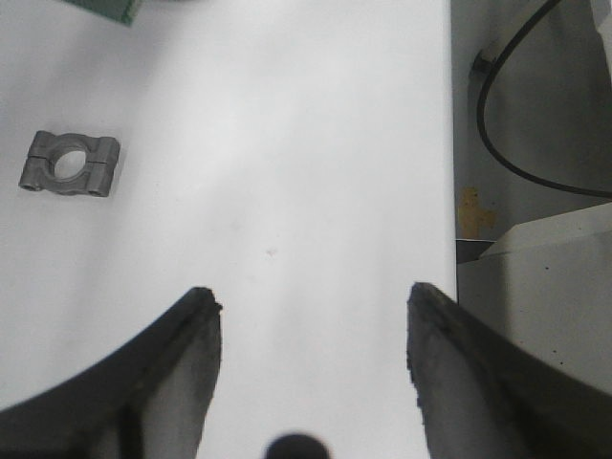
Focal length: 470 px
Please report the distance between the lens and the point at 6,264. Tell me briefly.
About 281 millimetres.
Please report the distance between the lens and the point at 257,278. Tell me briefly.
About 278 millimetres.
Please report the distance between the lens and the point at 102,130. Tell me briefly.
About 314 millimetres.
